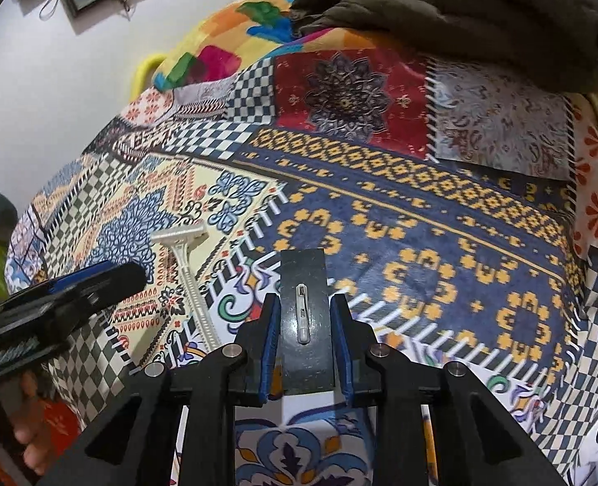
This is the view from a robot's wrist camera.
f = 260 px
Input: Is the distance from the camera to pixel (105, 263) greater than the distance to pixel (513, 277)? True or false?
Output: True
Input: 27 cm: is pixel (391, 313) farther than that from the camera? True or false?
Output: False
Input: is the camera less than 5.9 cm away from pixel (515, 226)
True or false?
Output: False
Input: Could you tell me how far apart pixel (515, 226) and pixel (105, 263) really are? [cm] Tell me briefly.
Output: About 29.5 cm apart.
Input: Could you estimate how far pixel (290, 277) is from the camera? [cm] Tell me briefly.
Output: Looks like 13.2 cm.
